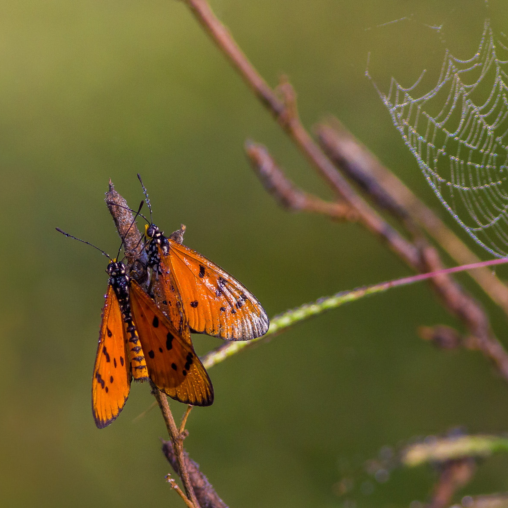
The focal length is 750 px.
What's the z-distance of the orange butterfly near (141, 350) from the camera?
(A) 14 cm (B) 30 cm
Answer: A
